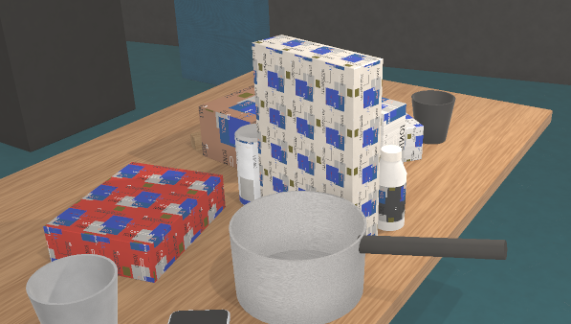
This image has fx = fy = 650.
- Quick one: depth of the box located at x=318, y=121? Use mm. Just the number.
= 860
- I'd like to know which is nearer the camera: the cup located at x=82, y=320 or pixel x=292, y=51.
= cup located at x=82, y=320
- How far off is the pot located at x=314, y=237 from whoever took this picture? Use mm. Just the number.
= 908
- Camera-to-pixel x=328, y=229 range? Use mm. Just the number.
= 893
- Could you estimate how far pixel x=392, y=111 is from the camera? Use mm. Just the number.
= 1035
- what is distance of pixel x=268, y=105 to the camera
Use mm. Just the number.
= 925
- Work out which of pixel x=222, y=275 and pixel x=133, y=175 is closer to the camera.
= pixel x=222, y=275
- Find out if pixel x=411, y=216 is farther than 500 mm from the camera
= Yes
